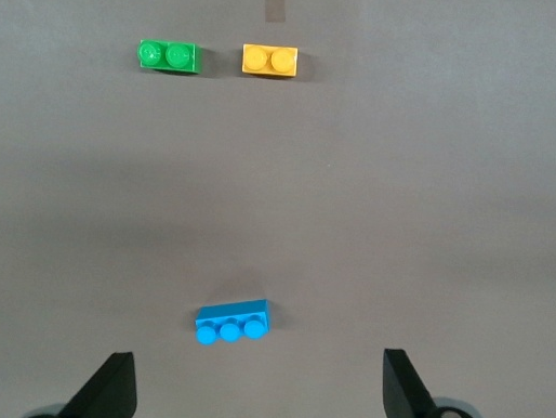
- what depth is the green brick at (170, 55) at
- ~18.2 inches
- How far is the green brick at (170, 55) from the blue three-stud brick at (232, 322)?
- ~13.2 inches
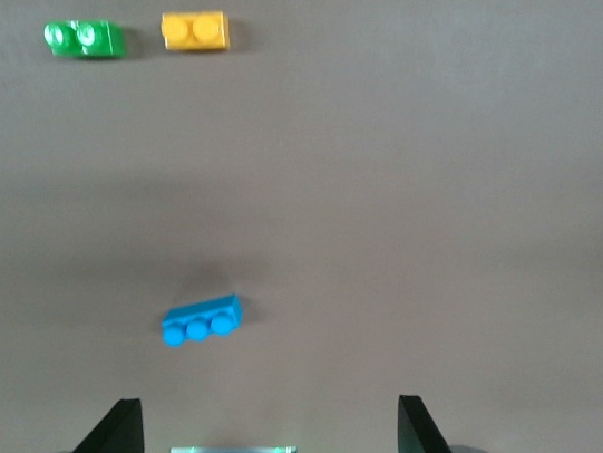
- what depth is the blue three-stud brick at (201, 319) at
- ~21.1 inches
- How far is the surface at (205, 61) from the surface at (48, 317)?
- ~15.6 inches
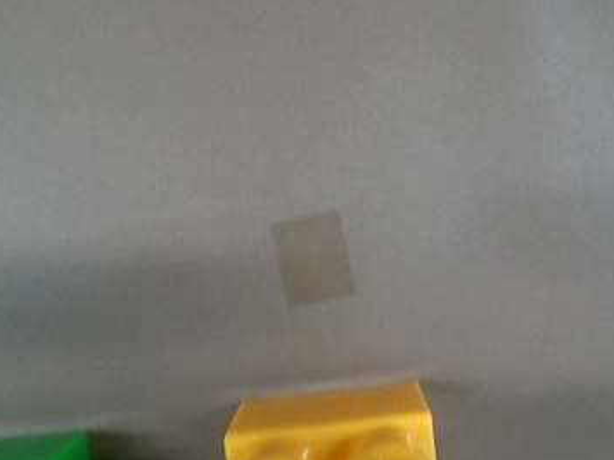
- what depth is the surface at (405, 263) at
- ~9.0 inches
- How far is the surface at (92, 362) from the surface at (405, 263)?
- ~4.5 inches
